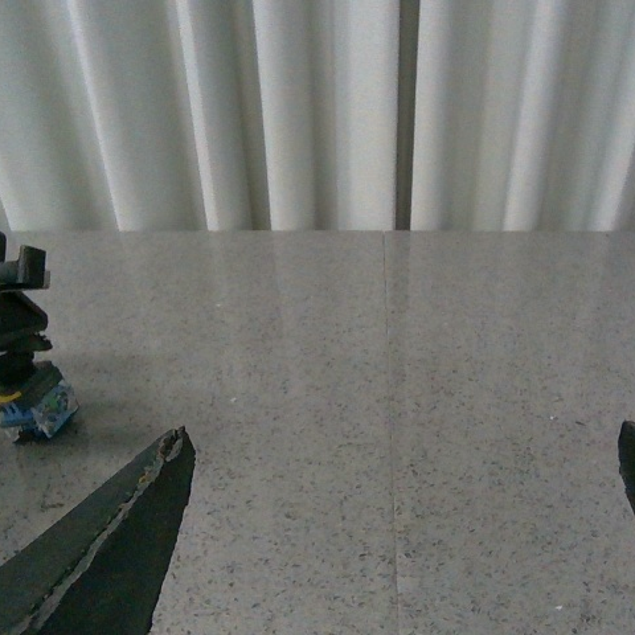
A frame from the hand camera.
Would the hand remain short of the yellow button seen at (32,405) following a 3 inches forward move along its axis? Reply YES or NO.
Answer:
YES
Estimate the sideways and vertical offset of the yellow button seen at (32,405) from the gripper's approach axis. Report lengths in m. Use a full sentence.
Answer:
The alignment correction needed for the yellow button seen at (32,405) in the gripper's own frame is 0.20 metres to the left and 0.13 metres down.
